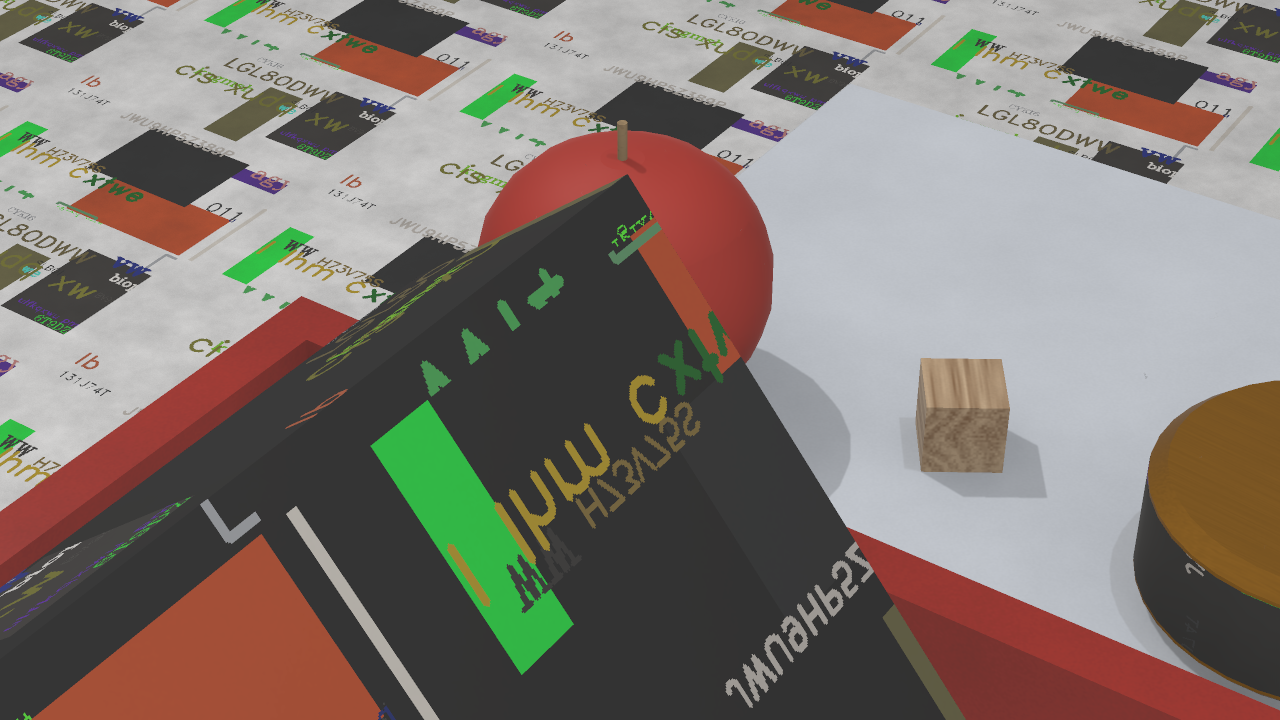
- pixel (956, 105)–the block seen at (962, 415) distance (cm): 160
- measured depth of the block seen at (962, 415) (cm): 56
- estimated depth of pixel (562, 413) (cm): 30
